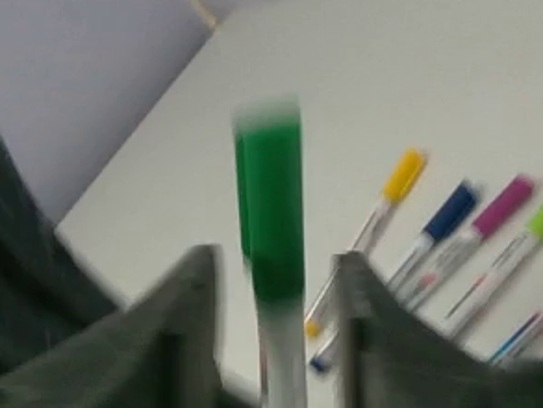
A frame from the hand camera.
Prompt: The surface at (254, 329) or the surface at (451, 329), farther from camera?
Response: the surface at (254, 329)

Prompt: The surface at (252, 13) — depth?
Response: 85.7 centimetres

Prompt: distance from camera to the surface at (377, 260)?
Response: 44.2 centimetres

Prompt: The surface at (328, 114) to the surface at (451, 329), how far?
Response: 26.7 centimetres

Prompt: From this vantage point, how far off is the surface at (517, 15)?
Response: 51.9 centimetres

